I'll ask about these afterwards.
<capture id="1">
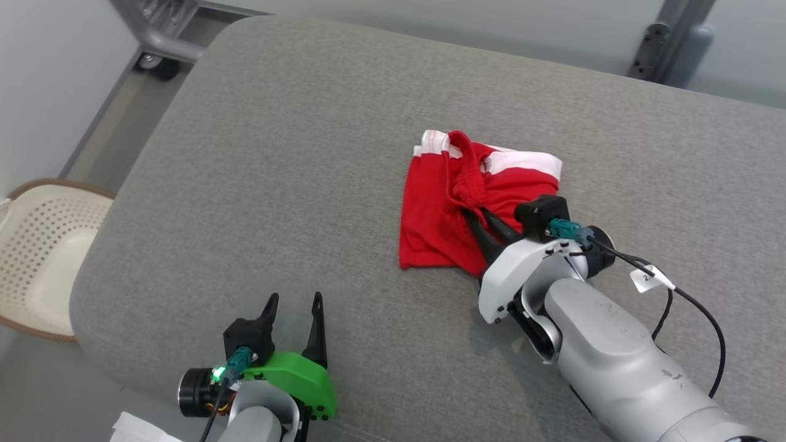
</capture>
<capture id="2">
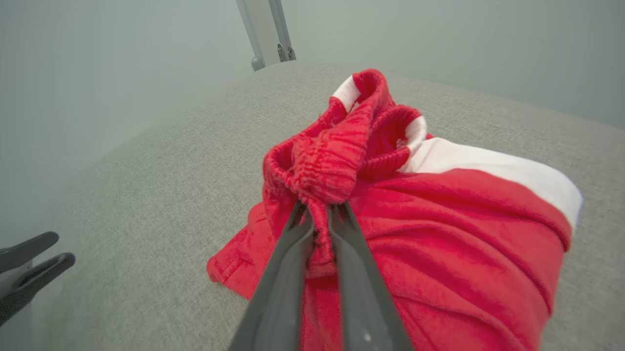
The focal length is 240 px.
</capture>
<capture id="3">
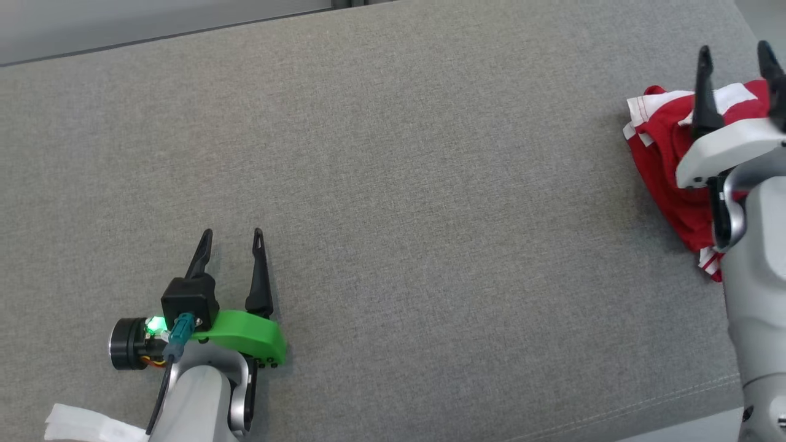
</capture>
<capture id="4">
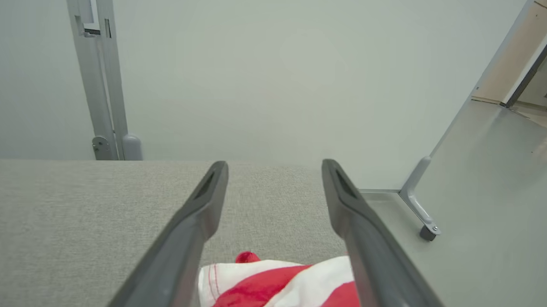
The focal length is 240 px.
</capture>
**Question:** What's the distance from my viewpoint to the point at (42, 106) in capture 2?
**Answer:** 19.8 inches

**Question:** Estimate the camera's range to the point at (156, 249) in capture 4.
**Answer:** 2.5 inches

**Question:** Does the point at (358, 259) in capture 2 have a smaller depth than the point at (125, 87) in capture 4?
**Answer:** yes

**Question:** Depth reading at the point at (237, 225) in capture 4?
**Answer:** 10.8 inches

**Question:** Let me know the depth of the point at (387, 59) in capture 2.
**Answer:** 24.9 inches

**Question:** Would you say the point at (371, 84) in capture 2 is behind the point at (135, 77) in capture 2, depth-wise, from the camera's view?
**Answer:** no

